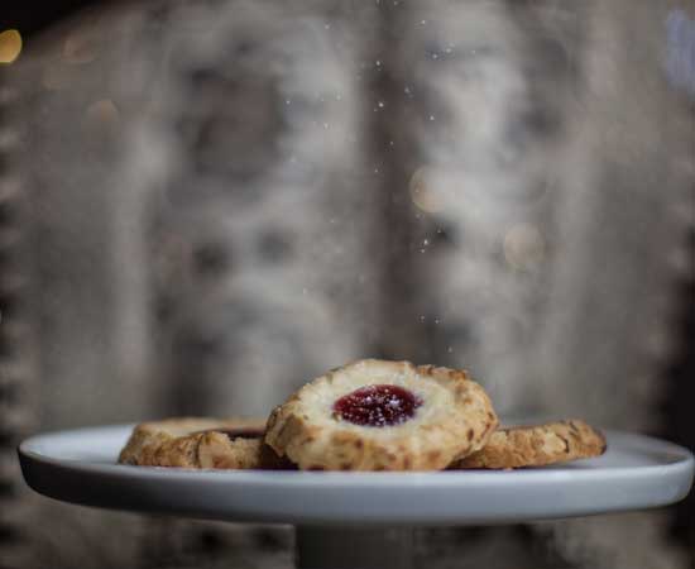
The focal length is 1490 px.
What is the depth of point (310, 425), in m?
0.406
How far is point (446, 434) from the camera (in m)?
0.405
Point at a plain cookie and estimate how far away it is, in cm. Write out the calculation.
Position in the image: (537, 446)
Endpoints: (450, 467), (603, 436)
Apparent size = √((603 − 450)² + (467 − 436)²) = 156 px
Physical size ≈ 4.6 cm
Distance = focal length × physical size / apparent size = 1490 × 4.6 / 156 = 43.9 cm
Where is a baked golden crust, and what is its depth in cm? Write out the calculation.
Position in the image: (384, 445)
Endpoints: (265, 430), (493, 412)
Apparent size = √((493 − 265)² + (430 − 412)²) = 229 px
Physical size ≈ 6.3 cm
Distance = focal length × physical size / apparent size = 1490 × 6.3 / 229 = 41.0 cm
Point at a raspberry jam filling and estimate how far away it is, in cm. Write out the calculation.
Position in the image: (377, 406)
Endpoints: (334, 409), (421, 403)
Apparent size = √((421 − 334)² + (409 − 403)²) = 87 px
Physical size ≈ 2.5 cm
Distance = focal length × physical size / apparent size = 1490 × 2.5 / 87 = 42.8 cm
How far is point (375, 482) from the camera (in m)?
0.357
